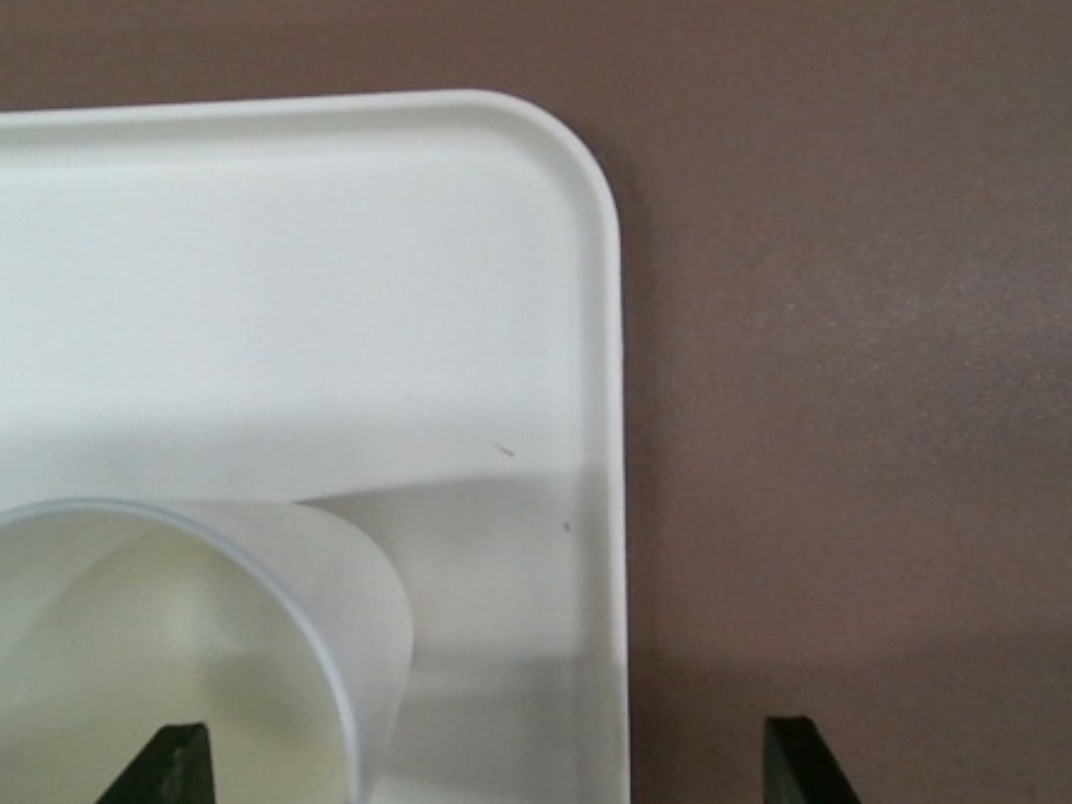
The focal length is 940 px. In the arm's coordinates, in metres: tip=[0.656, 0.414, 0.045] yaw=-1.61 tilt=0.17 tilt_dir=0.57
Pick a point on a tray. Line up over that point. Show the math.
Tray: at (341, 305)
Where the gripper would land: (518, 668)
Offset right in the image: about -0.038 m
Offset up in the image: about 0.082 m
Image right, in the arm's axes = (cos(yaw), sin(yaw)) = (cos(-1.61), sin(-1.61)) = (-0.039, -0.999)
Image up, in the arm's axes = (-sin(yaw), cos(yaw)) = (0.999, -0.039)
Move = offset right * image right + offset up * image up = -0.038 * (-0.039, -0.999) + 0.082 * (0.999, -0.039) = (0.083, 0.035) m
New position = tip + move = (0.656, 0.414) + (0.083, 0.035) = (0.739, 0.449) m
Distance to move = sqrt(0.083^2 + 0.035^2) = 0.090 m
Lined up before moving (within 0.02 m)? 0.090 >= 0.02, so no
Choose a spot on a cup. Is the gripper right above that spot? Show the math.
Cup: at (73, 626)
Where the gripper would land: (518, 668)
Offset right in the image: about -0.083 m
Offset up in the image: about 0.017 m
Image right, in the arm's axes = (cos(yaw), sin(yaw)) = (cos(-1.61), sin(-1.61)) = (-0.039, -0.999)
Image up, in the arm's axes = (-sin(yaw), cos(yaw)) = (0.999, -0.039)
Move = offset right * image right + offset up * image up = -0.083 * (-0.039, -0.999) + 0.017 * (0.999, -0.039) = (0.020, 0.082) m
New position = tip + move = (0.656, 0.414) + (0.020, 0.082) = (0.676, 0.496) m
Distance to move = sqrt(0.020^2 + 0.082^2) = 0.084 m
Lined up (within 0.02 m)? 0.084 >= 0.02, so no
